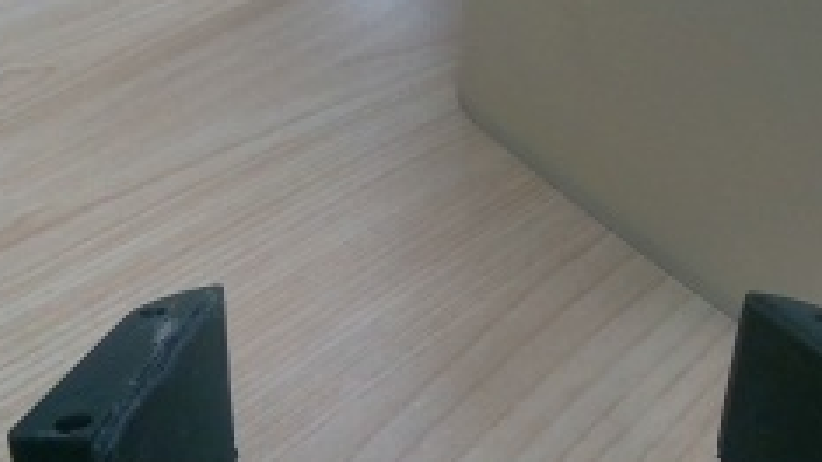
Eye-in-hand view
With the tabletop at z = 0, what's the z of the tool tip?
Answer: About 43 millimetres.
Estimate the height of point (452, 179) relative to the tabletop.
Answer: About 0 millimetres.
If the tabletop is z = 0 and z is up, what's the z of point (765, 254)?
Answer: About 21 millimetres.
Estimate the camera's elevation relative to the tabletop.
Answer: About 138 millimetres.
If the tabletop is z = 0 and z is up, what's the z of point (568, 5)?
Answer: About 48 millimetres.
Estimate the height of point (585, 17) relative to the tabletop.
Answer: About 47 millimetres.
